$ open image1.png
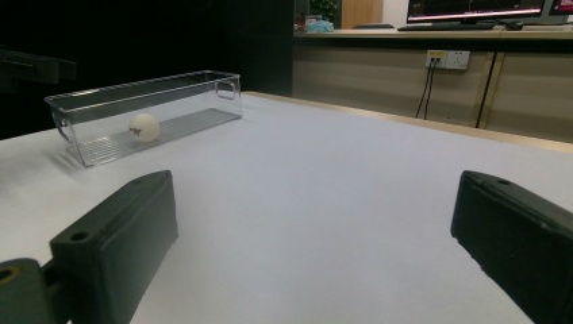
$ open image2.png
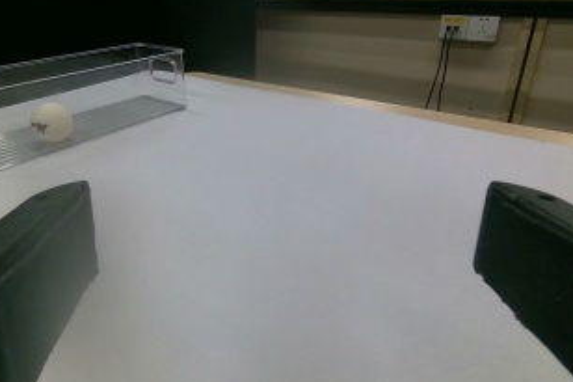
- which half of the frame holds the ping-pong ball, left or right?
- Left.
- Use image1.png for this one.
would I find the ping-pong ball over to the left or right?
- Left.
